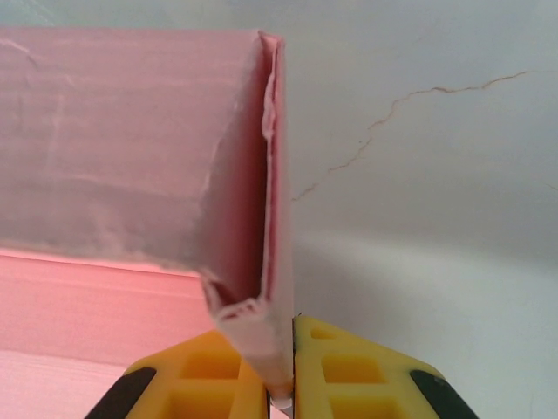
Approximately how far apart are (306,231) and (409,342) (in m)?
0.082

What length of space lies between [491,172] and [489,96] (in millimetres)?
45

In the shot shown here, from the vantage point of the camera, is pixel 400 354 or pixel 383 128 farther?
pixel 383 128

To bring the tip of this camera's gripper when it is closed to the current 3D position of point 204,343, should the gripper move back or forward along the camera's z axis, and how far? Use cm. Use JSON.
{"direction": "back", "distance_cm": 2.0}

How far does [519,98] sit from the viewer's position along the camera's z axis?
0.190 meters

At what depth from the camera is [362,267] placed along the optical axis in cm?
19.4

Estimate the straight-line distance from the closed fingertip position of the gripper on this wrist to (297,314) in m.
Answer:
0.108

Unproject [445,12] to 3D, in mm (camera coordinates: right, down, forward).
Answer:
(105, -122, 210)

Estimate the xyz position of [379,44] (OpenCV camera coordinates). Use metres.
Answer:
(0.065, -0.105, 0.217)

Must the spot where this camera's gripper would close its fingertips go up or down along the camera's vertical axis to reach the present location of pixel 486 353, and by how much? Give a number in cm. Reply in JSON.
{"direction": "down", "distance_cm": 3.9}

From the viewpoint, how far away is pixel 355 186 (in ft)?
0.669

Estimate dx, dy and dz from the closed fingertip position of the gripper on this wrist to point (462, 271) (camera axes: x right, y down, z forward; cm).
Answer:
(9.7, 0.0, 8.7)

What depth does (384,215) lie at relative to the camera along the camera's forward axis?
0.196 m

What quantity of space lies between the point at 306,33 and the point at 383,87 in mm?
67

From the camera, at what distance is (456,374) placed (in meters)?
0.172

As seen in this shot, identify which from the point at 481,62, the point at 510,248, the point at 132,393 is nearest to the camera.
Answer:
the point at 132,393

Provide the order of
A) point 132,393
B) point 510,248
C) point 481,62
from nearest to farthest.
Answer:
point 132,393 < point 510,248 < point 481,62

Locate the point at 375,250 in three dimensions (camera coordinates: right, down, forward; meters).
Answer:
(0.056, 0.023, 0.194)

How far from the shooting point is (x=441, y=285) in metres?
0.182

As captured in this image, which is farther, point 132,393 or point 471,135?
point 471,135

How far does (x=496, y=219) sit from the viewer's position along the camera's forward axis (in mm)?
182

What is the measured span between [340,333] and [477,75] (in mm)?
190

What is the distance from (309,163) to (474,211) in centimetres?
9.6

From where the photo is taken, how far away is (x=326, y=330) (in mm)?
81

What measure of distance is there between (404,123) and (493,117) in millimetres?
48

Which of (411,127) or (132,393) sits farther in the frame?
(411,127)

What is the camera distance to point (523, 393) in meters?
0.164
